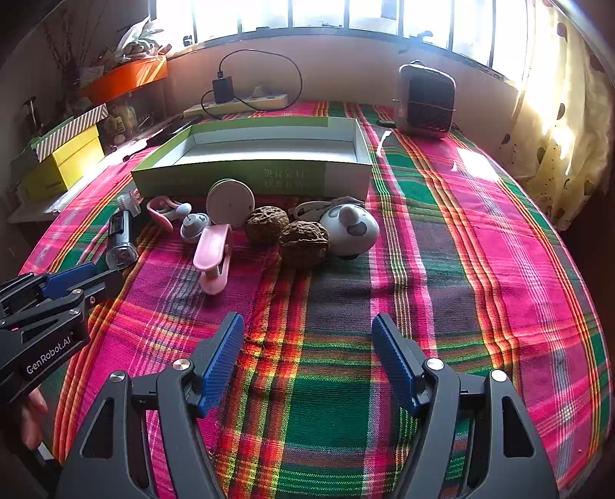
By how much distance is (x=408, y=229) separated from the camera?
17.7 centimetres

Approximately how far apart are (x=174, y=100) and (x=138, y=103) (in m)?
0.139

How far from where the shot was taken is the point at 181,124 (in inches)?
15.36

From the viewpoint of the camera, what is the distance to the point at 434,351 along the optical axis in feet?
0.362

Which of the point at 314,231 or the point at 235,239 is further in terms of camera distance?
the point at 235,239

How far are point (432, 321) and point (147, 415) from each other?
17.0 centimetres

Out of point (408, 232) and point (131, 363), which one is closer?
point (131, 363)

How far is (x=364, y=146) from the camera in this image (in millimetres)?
208

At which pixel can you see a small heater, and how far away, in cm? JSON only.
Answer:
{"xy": [425, 101], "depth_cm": 29.3}

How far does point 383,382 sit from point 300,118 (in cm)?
30.5

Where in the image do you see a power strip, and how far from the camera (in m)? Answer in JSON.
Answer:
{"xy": [236, 103], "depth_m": 0.442}

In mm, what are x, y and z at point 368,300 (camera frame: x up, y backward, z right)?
(-26, -135, 37)

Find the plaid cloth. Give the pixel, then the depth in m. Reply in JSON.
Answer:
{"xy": [442, 238], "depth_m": 0.170}

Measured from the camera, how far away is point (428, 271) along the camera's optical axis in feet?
0.480

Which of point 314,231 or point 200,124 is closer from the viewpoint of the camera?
point 314,231

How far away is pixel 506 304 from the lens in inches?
4.88

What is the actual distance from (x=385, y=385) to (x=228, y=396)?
0.077 m

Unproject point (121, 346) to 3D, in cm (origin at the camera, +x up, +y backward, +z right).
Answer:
(-5.7, -10.8, -11.7)

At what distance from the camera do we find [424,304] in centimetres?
13.0

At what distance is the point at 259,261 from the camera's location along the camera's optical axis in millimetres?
155

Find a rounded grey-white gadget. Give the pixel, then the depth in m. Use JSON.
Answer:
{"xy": [349, 230], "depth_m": 0.148}
